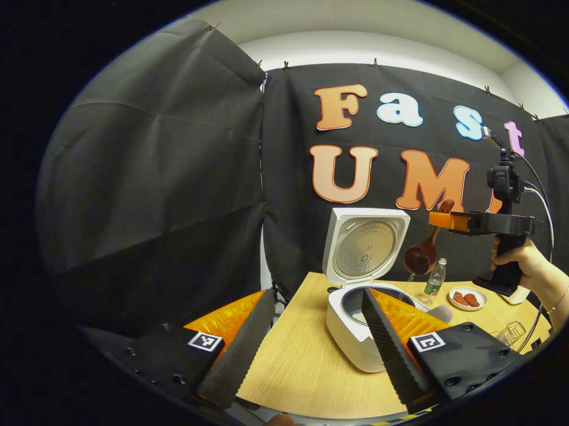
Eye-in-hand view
Looking at pixel column 296, row 279 and pixel column 191, row 165, what sits nearer the lens is pixel column 191, row 165.
Taking depth into account, pixel column 191, row 165 and pixel column 458, row 162 are 1115 millimeters apart.
Along the camera's viewing axis, pixel column 312, row 224 is 949 millimeters out.
From the lens, pixel column 228, row 83 is about 659 millimeters away.
From the lens, pixel column 351, row 197 is about 819 millimeters away.
